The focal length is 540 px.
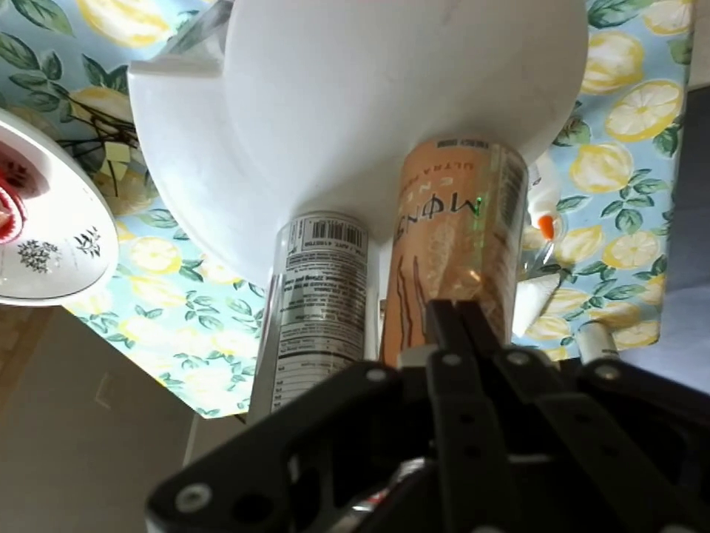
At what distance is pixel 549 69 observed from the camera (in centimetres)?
22.4

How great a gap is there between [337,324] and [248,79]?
0.11 meters

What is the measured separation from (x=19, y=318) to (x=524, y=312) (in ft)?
3.30

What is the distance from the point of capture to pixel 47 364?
1.66 m

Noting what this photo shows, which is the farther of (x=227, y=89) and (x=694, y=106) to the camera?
(x=694, y=106)

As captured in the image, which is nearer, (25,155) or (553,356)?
(25,155)

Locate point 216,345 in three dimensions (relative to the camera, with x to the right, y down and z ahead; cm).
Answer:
(-23.7, 13.5, 92.9)

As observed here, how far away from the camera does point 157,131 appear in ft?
0.84

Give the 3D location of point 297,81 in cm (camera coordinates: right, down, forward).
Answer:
(-2.4, -7.6, 22.4)

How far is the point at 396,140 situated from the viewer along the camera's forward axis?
0.24 metres

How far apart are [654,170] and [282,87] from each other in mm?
563

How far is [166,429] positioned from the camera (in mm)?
2132

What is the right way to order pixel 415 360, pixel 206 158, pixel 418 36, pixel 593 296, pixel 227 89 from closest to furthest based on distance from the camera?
1. pixel 415 360
2. pixel 418 36
3. pixel 227 89
4. pixel 206 158
5. pixel 593 296

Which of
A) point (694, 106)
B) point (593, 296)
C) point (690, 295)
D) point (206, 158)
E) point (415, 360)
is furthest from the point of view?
point (690, 295)

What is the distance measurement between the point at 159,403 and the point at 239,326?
142.4 centimetres

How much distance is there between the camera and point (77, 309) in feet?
2.80

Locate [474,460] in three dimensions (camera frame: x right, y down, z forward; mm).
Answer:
(19, 31, 86)

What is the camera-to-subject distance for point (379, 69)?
8.57 inches

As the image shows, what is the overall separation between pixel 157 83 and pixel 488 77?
14.2 centimetres

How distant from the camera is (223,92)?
0.772 feet

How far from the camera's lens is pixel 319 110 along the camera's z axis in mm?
233

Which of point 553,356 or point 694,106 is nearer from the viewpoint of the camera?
point 553,356

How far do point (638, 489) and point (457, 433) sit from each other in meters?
0.03
